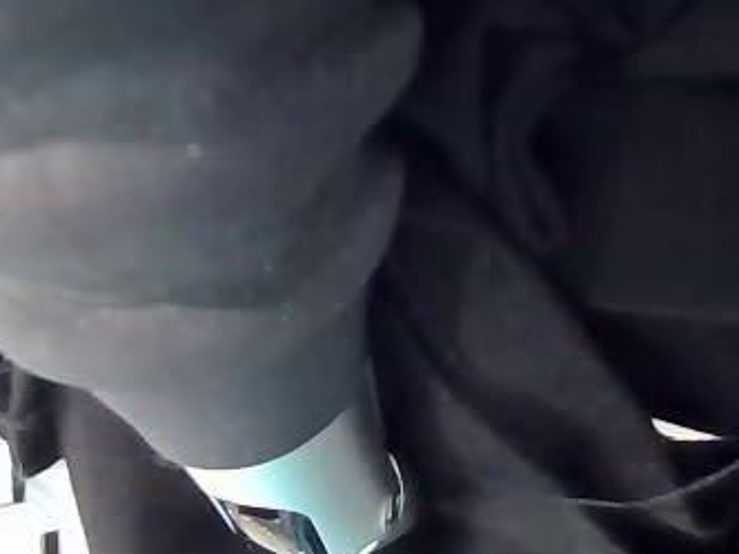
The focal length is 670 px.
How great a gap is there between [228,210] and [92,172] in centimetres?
1.1

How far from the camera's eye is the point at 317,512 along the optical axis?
87mm

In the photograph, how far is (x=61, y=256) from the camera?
59mm

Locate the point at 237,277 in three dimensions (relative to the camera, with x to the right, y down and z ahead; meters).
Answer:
(-0.012, 0.000, 0.060)

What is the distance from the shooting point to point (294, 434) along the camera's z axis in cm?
7.7

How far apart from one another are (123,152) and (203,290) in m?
0.014

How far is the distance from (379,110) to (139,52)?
0.067 feet

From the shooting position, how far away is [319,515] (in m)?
0.087

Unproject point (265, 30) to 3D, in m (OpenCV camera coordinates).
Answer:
(-0.008, -0.018, 0.050)

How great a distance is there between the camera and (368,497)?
9.1 cm

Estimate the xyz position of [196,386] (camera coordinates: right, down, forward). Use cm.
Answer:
(-1.7, 1.1, 6.8)

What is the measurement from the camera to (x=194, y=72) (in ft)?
0.163

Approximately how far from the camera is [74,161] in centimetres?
5.4

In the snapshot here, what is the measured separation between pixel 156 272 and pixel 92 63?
18 millimetres

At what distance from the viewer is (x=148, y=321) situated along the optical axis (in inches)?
2.51

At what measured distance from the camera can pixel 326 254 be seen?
63 millimetres
